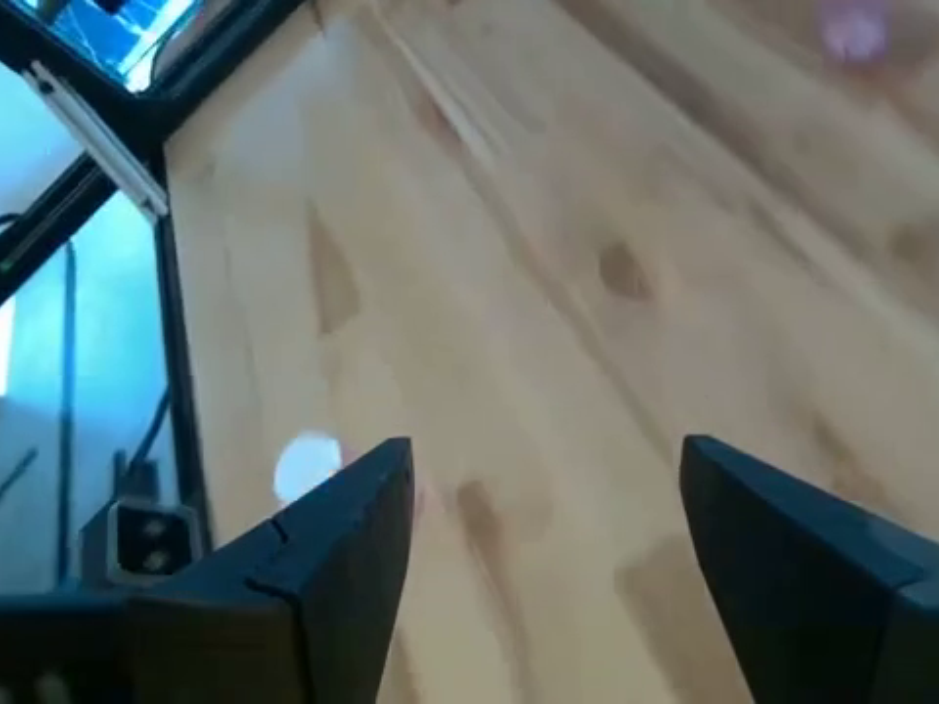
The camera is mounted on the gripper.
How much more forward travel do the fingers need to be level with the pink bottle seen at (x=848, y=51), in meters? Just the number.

0.185

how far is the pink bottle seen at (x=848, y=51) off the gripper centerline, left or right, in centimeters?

right by 13.1

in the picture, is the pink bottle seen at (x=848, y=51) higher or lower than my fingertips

higher

